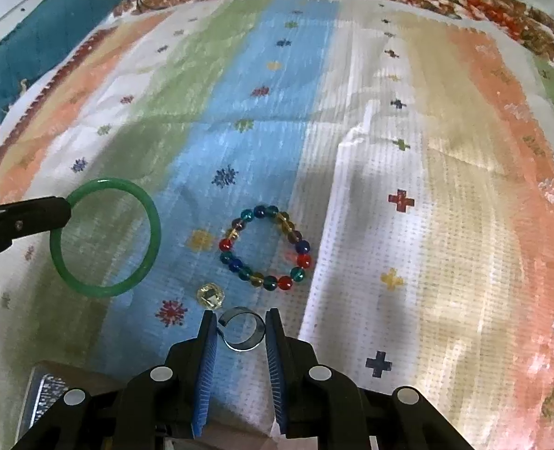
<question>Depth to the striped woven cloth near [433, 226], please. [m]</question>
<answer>~0.190m</answer>
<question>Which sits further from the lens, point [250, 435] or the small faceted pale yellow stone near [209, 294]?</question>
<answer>The small faceted pale yellow stone near [209, 294]</answer>
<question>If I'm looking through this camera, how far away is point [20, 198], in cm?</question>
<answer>~26.1cm</answer>
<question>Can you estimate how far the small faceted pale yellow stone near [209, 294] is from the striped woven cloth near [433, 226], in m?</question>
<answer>~0.169m</answer>
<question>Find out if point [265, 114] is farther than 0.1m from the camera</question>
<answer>Yes</answer>
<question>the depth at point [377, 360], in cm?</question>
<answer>~15.4cm</answer>
